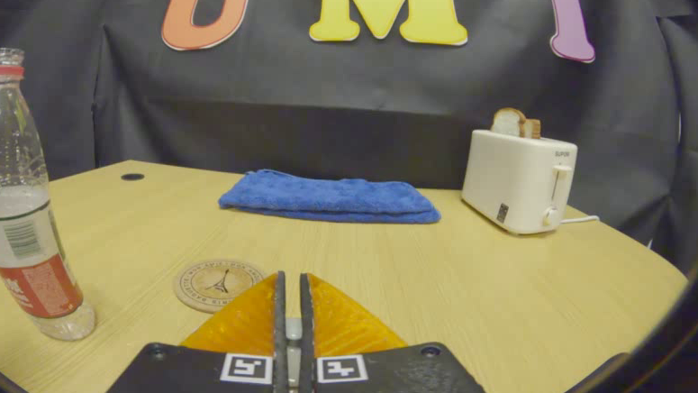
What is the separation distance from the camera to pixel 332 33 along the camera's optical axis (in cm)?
53.5

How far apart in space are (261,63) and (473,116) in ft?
1.574

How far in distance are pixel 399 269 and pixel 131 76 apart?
2.761 feet

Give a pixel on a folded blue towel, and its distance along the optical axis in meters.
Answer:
(329,197), 0.477 meters

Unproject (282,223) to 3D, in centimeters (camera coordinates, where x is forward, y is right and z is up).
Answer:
(41.8, -9.6, -4.6)

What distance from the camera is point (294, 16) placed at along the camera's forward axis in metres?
0.526

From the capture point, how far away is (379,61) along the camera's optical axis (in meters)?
0.539

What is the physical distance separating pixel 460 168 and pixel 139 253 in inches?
23.73

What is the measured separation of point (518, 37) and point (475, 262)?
0.524 metres

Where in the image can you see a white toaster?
(520, 180)

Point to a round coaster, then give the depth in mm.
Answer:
[216,284], 242 mm

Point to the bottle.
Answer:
[18, 200]

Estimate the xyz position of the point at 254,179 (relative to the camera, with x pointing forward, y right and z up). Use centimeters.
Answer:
(54.4, -18.4, 3.5)

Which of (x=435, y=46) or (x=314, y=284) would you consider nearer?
(x=314, y=284)

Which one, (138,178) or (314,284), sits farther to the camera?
(138,178)

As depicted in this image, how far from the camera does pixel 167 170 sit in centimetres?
59.4

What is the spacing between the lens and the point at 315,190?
51.1 cm

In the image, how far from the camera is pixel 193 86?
57.2 centimetres

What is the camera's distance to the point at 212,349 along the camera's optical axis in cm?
8.0

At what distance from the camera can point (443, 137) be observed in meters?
0.571

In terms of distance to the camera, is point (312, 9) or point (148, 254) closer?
point (148, 254)
